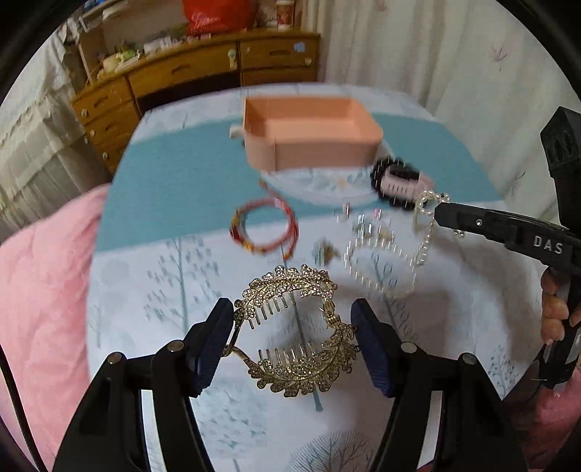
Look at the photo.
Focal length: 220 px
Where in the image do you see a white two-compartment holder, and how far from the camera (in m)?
I'd need a view that shows the white two-compartment holder, and this one doesn't.

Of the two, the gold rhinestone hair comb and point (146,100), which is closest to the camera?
The closer one is the gold rhinestone hair comb.

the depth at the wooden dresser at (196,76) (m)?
About 0.675 meters from the camera.

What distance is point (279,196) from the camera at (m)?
About 0.241 meters from the camera.

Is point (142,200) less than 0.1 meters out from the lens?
no

